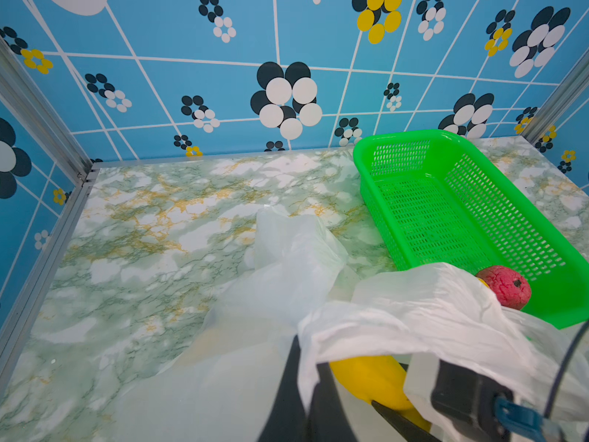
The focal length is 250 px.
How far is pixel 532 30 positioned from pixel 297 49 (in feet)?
1.682

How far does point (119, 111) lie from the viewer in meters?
0.499

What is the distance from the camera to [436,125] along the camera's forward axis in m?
0.641

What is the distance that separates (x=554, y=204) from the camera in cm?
53.0

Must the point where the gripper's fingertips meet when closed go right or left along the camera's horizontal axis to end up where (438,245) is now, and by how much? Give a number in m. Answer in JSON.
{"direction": "right", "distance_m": 0.270}

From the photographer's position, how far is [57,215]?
524mm

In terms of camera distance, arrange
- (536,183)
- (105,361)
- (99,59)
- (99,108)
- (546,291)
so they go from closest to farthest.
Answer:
(105,361) → (546,291) → (99,59) → (99,108) → (536,183)

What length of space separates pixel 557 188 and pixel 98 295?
0.960 m

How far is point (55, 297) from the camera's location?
0.394m

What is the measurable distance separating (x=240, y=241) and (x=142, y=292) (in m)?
0.165

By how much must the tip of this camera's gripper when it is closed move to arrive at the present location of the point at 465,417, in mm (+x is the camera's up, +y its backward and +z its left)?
(-52, -36, -87)

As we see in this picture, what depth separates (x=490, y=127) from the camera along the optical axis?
0.672m

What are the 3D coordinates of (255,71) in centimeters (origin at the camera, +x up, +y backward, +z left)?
(28.0, -47.9, 7.7)

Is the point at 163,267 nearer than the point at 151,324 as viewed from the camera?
No

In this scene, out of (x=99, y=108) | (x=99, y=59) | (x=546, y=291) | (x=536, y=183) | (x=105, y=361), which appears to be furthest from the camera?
(x=536, y=183)

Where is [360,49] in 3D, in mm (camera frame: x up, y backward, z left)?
(324, -474, -134)

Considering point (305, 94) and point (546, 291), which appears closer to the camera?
point (546, 291)

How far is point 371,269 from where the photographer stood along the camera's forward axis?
0.430m

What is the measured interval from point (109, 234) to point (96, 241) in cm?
2.0

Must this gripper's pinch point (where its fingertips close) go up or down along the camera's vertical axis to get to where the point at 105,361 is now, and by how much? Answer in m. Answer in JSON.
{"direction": "down", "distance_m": 0.127}

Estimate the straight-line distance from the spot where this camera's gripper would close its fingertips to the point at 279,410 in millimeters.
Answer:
32

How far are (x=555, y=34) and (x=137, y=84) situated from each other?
2.915 feet

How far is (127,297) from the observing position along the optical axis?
39.6 cm

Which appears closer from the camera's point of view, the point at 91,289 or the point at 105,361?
the point at 105,361

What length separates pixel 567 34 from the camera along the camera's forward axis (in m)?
0.495

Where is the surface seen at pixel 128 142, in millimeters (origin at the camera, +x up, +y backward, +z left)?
(164, -553, 365)

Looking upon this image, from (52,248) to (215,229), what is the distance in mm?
290
